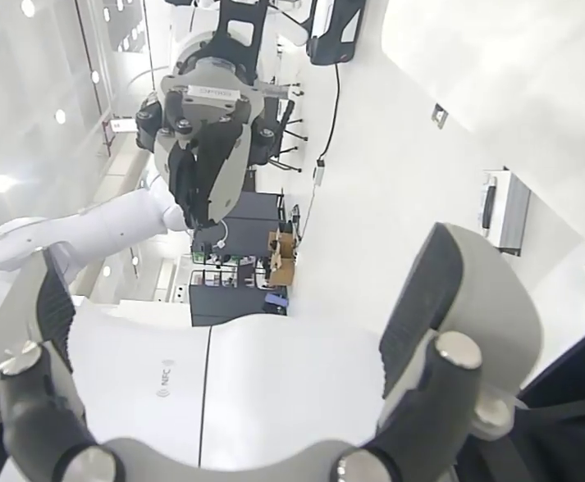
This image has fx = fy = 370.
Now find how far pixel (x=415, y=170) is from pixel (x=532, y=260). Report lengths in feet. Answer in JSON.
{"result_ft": 2.9}
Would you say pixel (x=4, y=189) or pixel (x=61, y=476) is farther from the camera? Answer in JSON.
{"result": "pixel (x=4, y=189)"}
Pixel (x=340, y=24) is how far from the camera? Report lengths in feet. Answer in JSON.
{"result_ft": 9.0}
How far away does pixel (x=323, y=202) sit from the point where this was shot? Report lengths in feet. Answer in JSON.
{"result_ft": 12.5}
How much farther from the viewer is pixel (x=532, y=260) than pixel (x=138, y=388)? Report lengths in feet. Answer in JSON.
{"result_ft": 2.9}
